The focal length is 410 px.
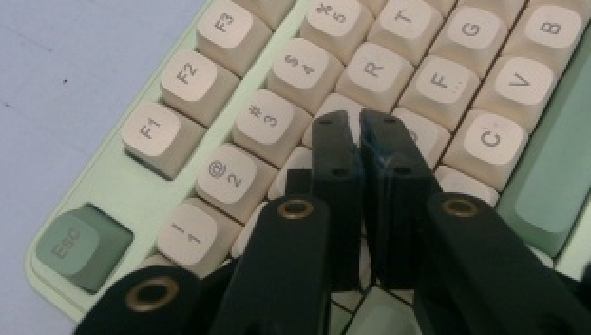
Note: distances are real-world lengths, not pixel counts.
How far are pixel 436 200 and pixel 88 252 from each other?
0.092m

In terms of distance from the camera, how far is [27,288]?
0.525 feet

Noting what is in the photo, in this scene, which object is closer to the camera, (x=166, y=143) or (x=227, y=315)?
(x=227, y=315)

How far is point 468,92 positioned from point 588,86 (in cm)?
3.1

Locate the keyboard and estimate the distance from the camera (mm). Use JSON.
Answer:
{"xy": [462, 88], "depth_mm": 109}

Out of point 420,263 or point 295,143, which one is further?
point 295,143

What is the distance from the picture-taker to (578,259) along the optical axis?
0.097 metres

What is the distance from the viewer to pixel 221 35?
4.94 inches

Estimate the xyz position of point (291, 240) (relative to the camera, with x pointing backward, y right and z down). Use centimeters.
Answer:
(-6.9, -0.1, 1.2)

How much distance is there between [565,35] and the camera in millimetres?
107

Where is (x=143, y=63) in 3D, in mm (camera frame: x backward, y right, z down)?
(-181, -64, -44)

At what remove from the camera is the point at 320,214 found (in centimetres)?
7.5

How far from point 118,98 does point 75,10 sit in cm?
5.8

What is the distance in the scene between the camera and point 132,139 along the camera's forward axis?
12.1cm

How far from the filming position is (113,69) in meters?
0.184

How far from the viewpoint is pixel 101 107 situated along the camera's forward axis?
0.179 m

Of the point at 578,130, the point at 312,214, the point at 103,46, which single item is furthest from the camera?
the point at 103,46
